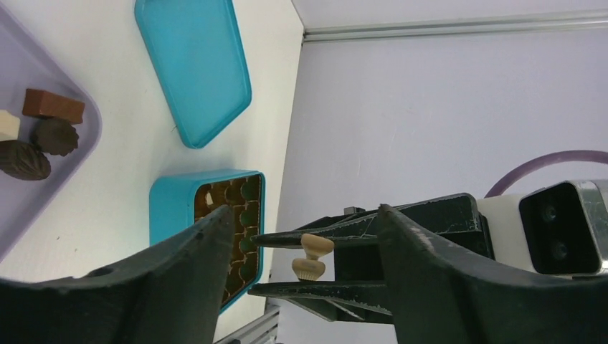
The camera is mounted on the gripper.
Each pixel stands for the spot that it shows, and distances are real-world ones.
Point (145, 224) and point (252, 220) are 17.9 cm apart.
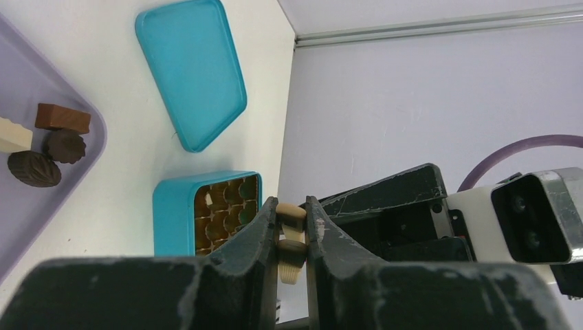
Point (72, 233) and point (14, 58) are 15.1 cm apart.
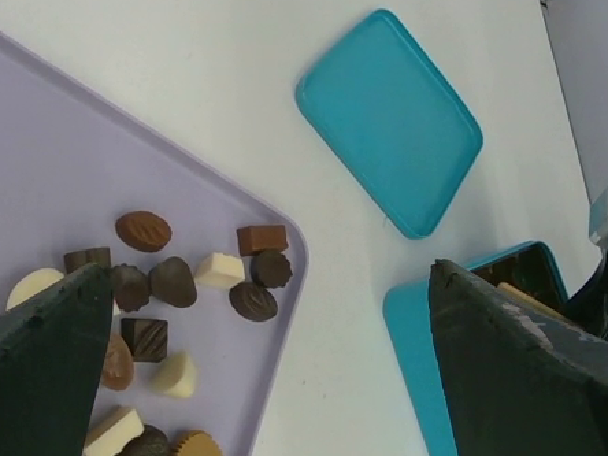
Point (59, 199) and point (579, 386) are 34.5 cm apart.
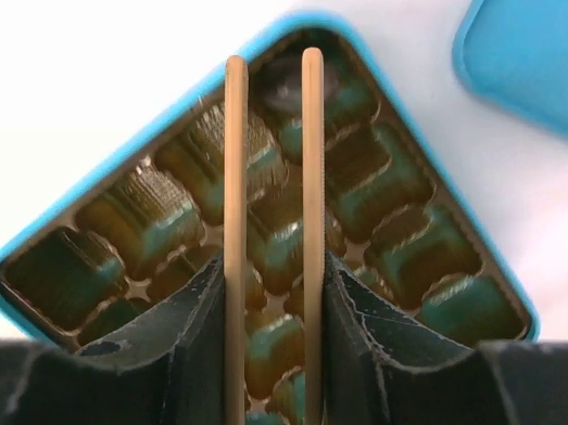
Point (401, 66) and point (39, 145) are 17.9 cm apart.
